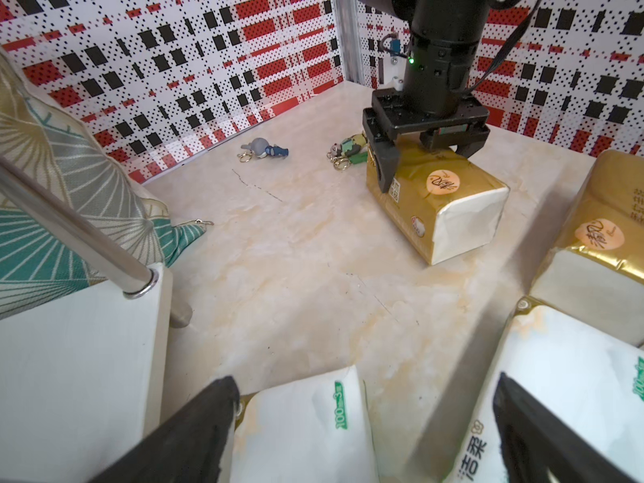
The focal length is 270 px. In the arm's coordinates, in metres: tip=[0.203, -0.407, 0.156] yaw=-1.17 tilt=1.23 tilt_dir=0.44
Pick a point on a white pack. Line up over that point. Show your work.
White pack: at (304, 430)
Going straight down, the gripper lands at: (383, 455)
Error right in the picture ~ -0.046 m
Error up in the picture ~ 0.007 m
Picture right, in the arm's axes = (cos(yaw), sin(yaw)) = (cos(-1.17), sin(-1.17)) = (0.390, -0.921)
Picture up, in the arm's axes = (-sin(yaw), cos(yaw)) = (0.921, 0.390)
Move = error right * picture right + error up * picture up = -0.046 * (0.390, -0.921) + 0.007 * (0.921, 0.390) = (-0.011, 0.045) m
New position = tip + move = (0.203, -0.407) + (-0.011, 0.045) = (0.192, -0.362) m
Length of the move = sqrt((-0.011)**2 + 0.045**2) = 0.046 m
Lined up already (within 0.02 m)? 0.046 >= 0.02, so no
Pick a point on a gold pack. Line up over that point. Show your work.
Gold pack: at (442, 212)
Going straight down, the gripper lands at: (383, 455)
Error right in the picture ~ 0.065 m
Error up in the picture ~ 0.147 m
Picture right, in the arm's axes = (cos(yaw), sin(yaw)) = (cos(-1.17), sin(-1.17)) = (0.390, -0.921)
Picture up, in the arm's axes = (-sin(yaw), cos(yaw)) = (0.921, 0.390)
Move = error right * picture right + error up * picture up = 0.065 * (0.390, -0.921) + 0.147 * (0.921, 0.390) = (0.161, -0.003) m
New position = tip + move = (0.203, -0.407) + (0.161, -0.003) = (0.364, -0.410) m
Length of the move = sqrt(0.161**2 + (-0.003)**2) = 0.161 m
Lined up already (within 0.02 m)? 0.161 >= 0.02, so no
